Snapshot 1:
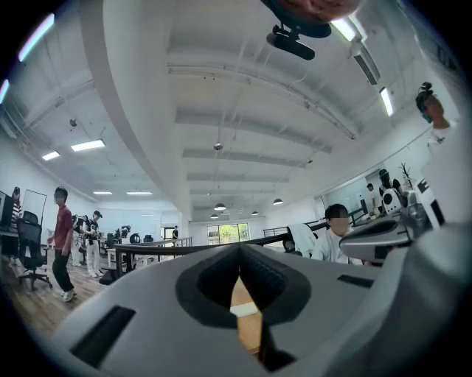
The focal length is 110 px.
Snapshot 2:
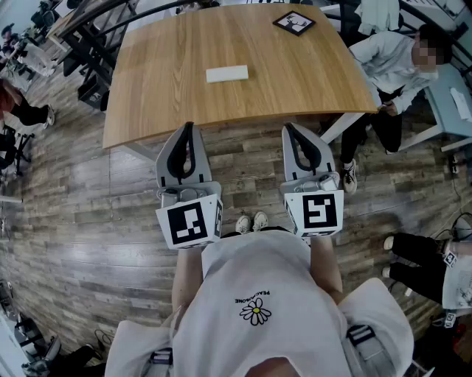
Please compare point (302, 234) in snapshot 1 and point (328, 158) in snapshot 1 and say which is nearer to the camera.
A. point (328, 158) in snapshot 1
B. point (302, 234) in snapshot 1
B
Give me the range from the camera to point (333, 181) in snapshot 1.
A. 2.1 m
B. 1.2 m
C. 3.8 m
C
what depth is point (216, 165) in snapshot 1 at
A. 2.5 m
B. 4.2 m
B
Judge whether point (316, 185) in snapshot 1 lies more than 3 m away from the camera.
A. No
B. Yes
B
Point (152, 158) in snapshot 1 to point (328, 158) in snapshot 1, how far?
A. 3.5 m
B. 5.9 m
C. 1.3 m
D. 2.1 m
B
